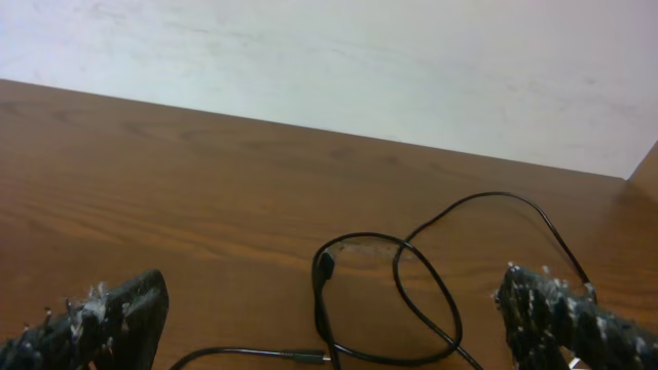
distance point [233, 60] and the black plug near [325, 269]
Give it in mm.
roughly 395mm
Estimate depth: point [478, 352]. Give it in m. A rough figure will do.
roughly 0.27m
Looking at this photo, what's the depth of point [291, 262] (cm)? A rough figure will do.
roughly 33cm
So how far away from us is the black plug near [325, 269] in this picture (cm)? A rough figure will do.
roughly 32cm
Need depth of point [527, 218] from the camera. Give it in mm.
roughly 453mm
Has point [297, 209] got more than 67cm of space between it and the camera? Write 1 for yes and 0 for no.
0
